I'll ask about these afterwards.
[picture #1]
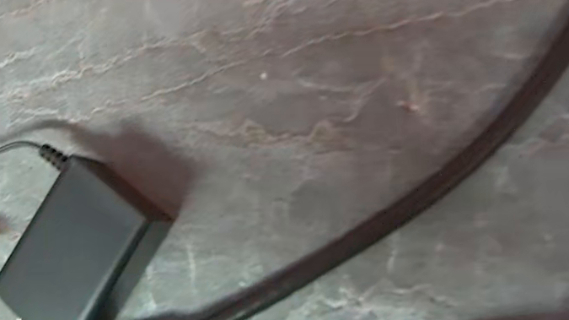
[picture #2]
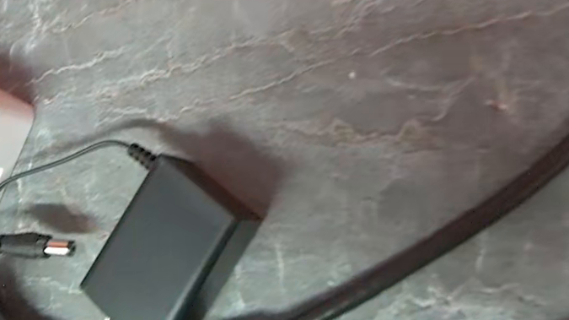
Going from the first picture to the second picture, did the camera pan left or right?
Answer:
left
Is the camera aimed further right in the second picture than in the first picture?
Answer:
no
